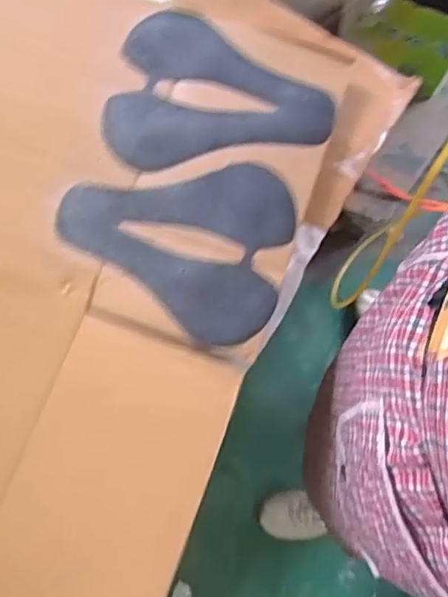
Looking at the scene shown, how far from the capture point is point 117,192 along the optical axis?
0.621m

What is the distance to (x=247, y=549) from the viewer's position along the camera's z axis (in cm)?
129.2

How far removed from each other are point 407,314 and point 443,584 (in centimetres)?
19.2

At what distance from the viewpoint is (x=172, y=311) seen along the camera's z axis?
59.7cm

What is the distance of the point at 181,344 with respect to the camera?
58.3 cm

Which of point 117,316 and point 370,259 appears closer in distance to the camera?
point 117,316

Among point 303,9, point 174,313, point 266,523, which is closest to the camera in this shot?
point 174,313

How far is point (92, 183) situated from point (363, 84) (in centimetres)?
32.8

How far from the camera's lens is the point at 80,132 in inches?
25.48

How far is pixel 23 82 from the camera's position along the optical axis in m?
0.654

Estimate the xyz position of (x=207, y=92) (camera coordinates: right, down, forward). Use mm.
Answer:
(-18, -229, 615)

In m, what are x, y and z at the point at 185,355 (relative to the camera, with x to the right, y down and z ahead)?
(-0.037, 0.053, 0.575)

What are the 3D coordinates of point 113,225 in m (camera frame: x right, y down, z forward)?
(-0.118, -0.080, 0.615)

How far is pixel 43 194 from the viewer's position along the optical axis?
62.8 centimetres

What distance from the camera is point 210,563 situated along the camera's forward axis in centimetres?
129.1

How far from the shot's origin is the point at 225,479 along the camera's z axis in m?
1.295

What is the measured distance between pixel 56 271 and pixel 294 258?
0.253 metres

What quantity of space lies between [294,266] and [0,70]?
40.8cm

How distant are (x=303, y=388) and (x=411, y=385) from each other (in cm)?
90.0

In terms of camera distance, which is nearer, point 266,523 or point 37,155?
point 37,155

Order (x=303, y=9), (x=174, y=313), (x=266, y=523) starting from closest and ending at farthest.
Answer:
(x=174, y=313)
(x=266, y=523)
(x=303, y=9)

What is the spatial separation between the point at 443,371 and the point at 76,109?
0.522 meters
